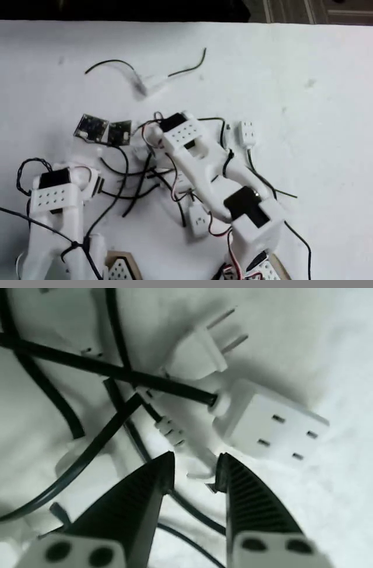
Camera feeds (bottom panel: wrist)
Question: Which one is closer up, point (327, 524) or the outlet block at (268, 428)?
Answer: the outlet block at (268, 428)

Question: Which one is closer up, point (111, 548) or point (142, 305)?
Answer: point (111, 548)

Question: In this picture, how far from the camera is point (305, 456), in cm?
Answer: 13.4 cm

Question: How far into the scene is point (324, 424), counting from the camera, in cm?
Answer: 12.7 cm

